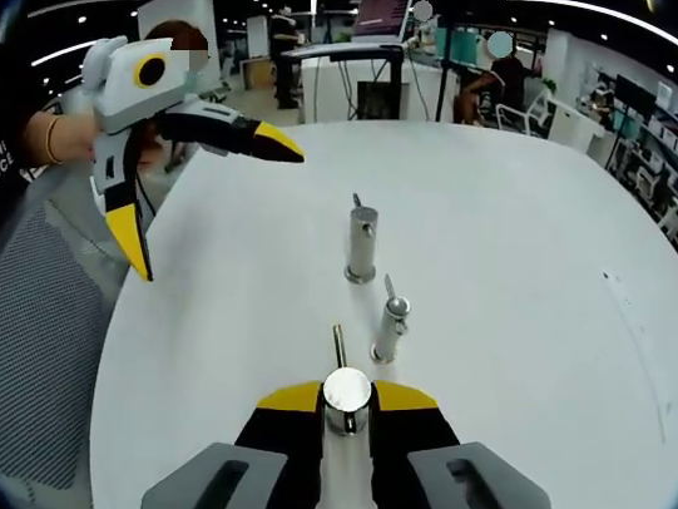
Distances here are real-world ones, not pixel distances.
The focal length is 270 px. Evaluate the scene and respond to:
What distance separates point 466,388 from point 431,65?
2.303 meters

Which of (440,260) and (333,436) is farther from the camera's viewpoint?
(440,260)

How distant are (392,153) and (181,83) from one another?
328 mm

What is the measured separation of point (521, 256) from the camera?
9.49 inches

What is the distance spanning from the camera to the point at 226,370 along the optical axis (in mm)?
166

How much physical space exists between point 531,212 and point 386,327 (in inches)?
12.13

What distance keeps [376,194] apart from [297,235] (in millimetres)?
113

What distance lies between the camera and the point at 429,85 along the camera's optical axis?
159.8 cm

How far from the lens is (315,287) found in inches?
8.62

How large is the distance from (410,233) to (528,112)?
2300mm

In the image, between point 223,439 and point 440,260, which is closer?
point 223,439

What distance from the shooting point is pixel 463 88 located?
5.516ft

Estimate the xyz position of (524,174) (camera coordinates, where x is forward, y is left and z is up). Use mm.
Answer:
(381, -336, 148)

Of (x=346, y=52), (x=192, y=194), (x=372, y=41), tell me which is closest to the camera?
(x=192, y=194)

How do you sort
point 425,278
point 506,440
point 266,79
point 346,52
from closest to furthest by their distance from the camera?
point 506,440
point 425,278
point 346,52
point 266,79

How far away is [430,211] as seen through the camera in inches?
11.47

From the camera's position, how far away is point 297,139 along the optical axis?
17.67 inches

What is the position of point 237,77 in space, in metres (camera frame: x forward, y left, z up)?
(3.928, 1.885, 3.372)

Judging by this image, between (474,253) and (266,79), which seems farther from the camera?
(266,79)

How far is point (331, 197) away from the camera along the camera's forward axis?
1.019 feet

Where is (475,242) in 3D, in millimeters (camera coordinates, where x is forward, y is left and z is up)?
(256, -145, 14)

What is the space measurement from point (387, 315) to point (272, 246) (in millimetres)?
154

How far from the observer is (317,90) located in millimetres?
1691
